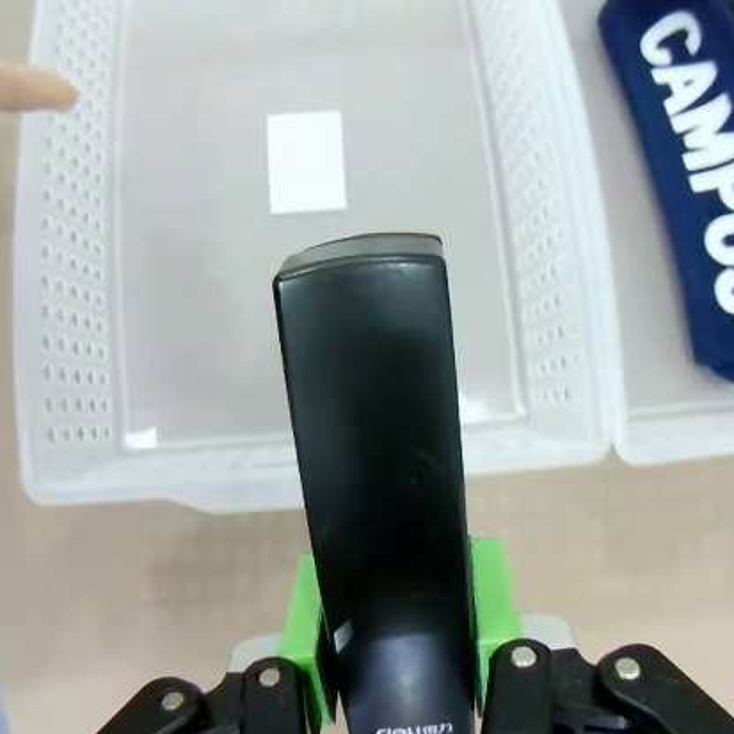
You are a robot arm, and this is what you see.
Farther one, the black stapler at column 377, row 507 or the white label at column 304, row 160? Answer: the white label
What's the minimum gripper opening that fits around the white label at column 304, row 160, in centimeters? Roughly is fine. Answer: about 4 cm
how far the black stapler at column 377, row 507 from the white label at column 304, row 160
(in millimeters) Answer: about 230 mm
